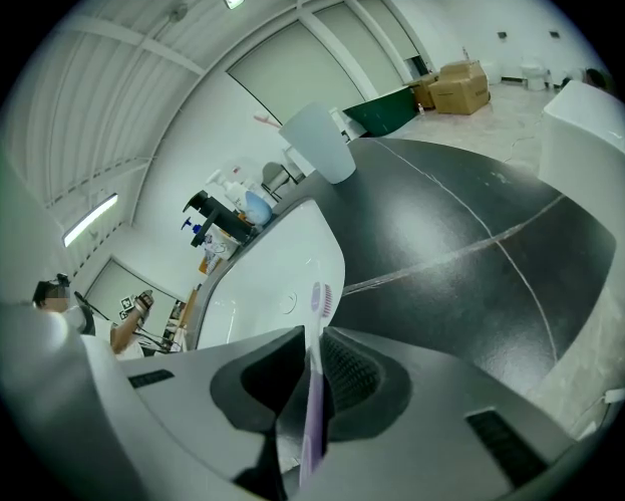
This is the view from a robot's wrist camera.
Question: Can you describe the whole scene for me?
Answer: A wide fisheye view shows gripper jaws holding a toothbrush in front of a white basin and a dark, veined countertop with a pale cup on it. Bottles stand beyond the basin, and cardboard boxes and a dark green tub-like container are in the background. A person is partly visible at the left, in a large room with white walls and a ribbed ceiling.

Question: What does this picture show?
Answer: A gripper holds a purple and white toothbrush near a white sink basin set beside a dark countertop with pale veins.

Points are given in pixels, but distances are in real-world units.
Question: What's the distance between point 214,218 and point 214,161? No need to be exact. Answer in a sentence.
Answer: It's about 121 inches.

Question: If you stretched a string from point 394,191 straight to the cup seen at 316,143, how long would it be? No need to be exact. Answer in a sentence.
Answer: It's about 5 inches.

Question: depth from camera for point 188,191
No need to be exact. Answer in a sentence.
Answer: I'd estimate 100 inches.

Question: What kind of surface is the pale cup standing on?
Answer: It stands on a dark countertop with light, marble-like veins.

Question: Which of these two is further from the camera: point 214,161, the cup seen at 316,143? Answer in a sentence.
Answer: My answer is point 214,161.

